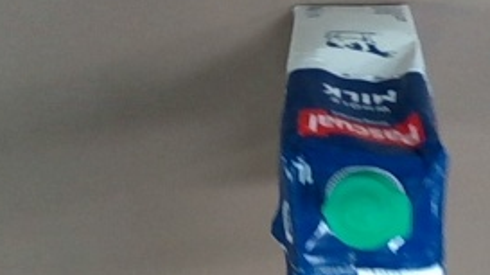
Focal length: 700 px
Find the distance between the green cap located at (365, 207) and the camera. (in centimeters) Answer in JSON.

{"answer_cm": 27.6}

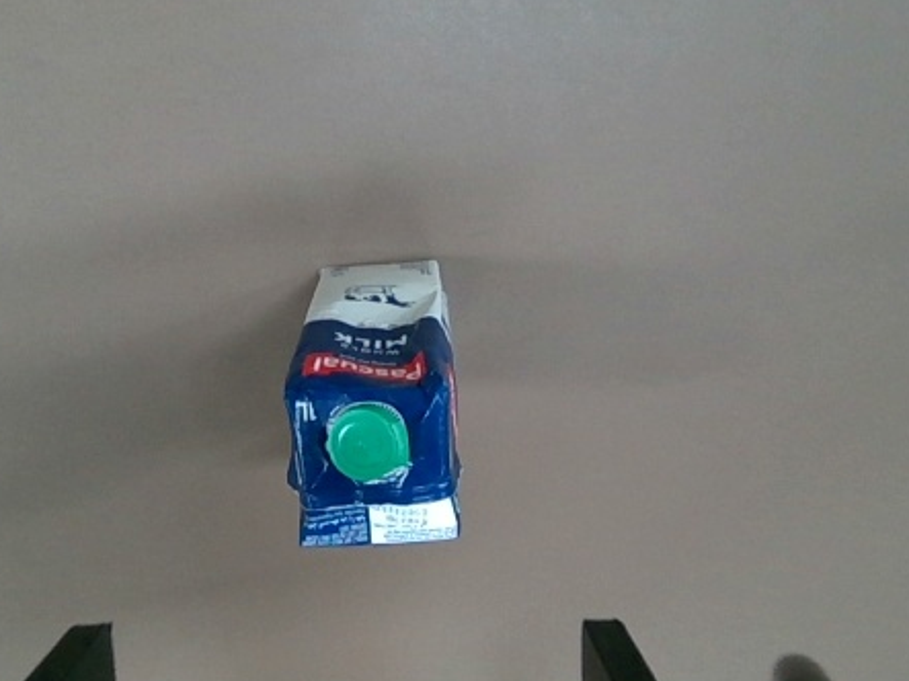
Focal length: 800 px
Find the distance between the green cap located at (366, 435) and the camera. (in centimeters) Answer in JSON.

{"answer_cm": 32.0}

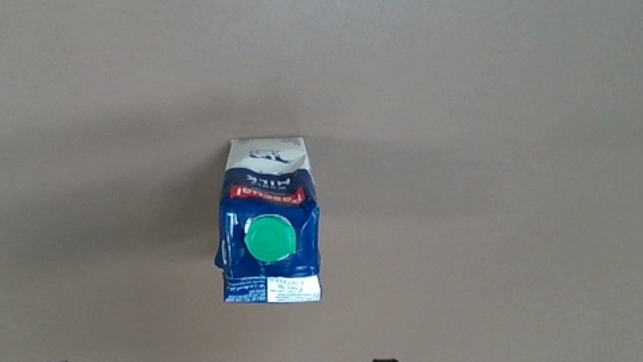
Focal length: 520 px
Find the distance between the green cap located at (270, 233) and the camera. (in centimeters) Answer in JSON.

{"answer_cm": 34.4}

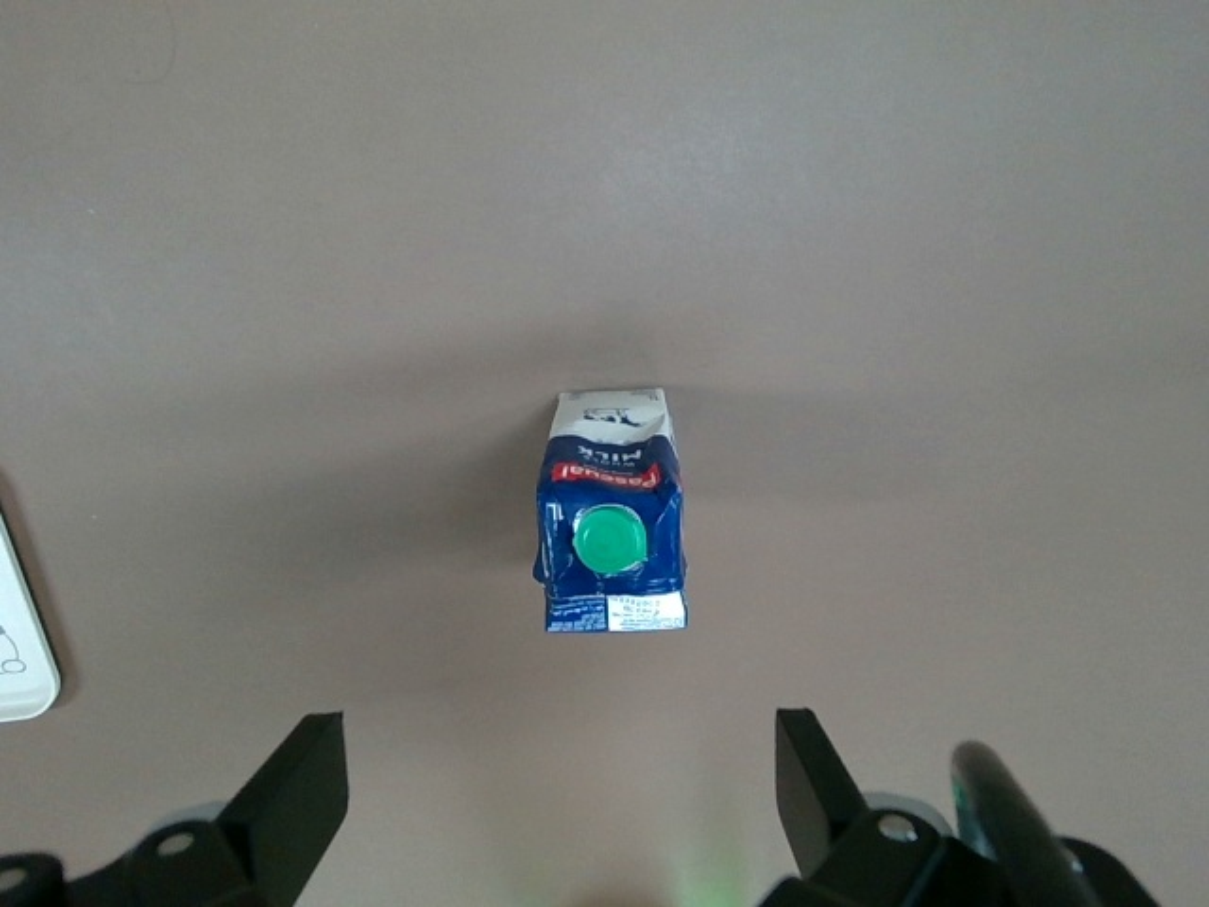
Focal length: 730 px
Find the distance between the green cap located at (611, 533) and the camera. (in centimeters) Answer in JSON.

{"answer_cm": 33.7}

